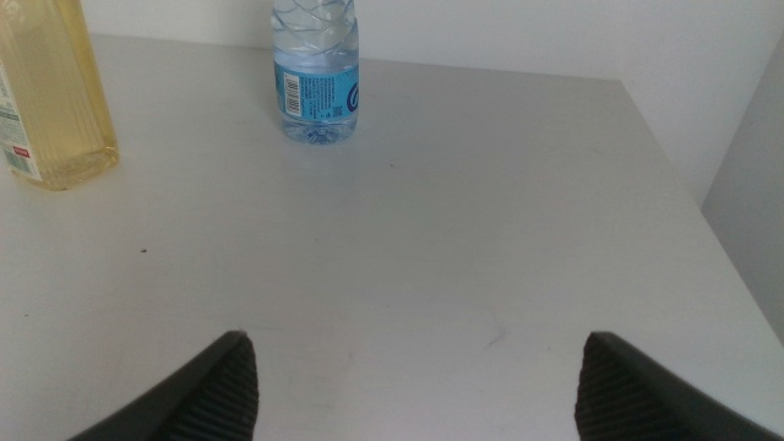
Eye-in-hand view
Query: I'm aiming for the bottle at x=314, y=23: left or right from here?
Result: Pretty sure it's left.
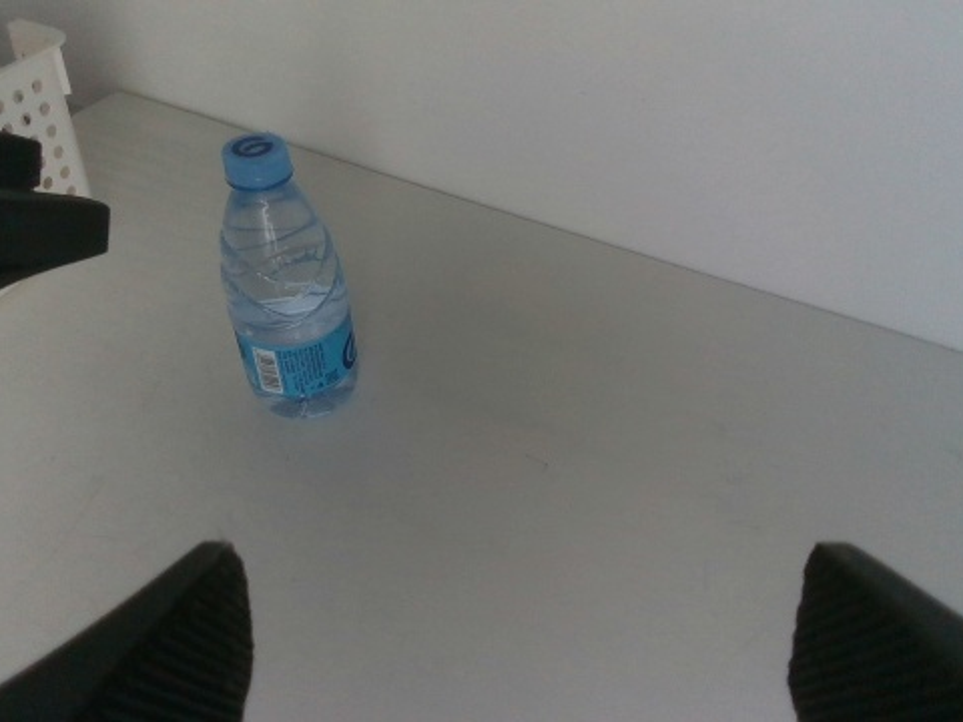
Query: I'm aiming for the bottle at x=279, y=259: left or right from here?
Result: Pretty sure it's left.
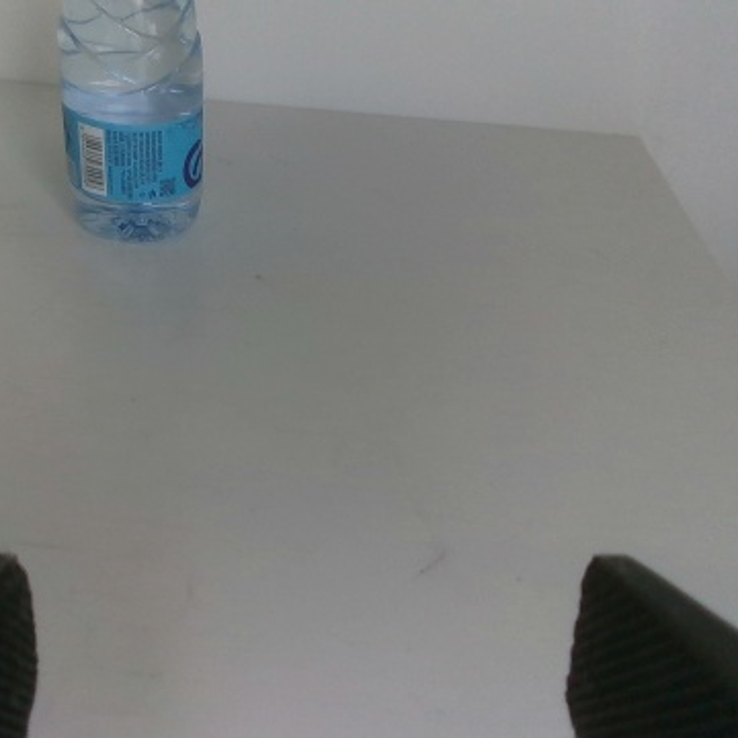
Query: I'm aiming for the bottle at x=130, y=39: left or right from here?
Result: Pretty sure it's left.
